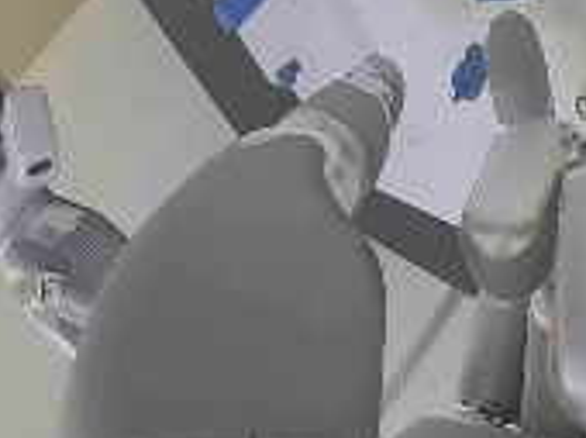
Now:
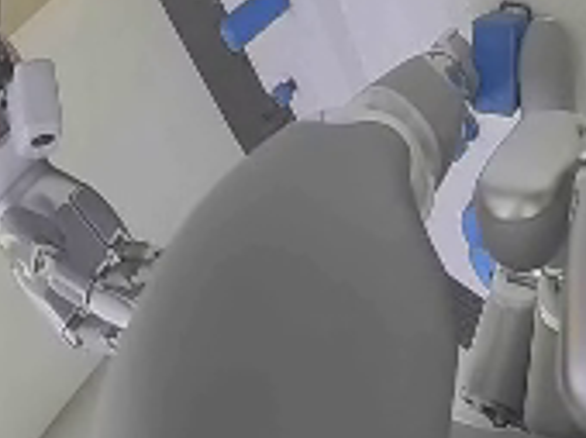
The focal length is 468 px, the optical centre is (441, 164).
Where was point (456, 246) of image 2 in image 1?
hidden
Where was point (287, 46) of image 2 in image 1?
[285, 21]
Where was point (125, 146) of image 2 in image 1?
[137, 175]
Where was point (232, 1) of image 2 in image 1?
out of view
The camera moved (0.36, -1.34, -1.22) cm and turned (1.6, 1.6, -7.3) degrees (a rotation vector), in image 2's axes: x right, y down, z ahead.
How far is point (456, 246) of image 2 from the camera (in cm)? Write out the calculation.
Same point in image 1: hidden, so can't triangulate
Depth ≈ 30.9 cm
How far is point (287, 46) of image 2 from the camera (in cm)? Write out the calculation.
Same point in image 1: (285, 21)
Lens distortion: too large to triangulate
Depth ≈ 28.1 cm
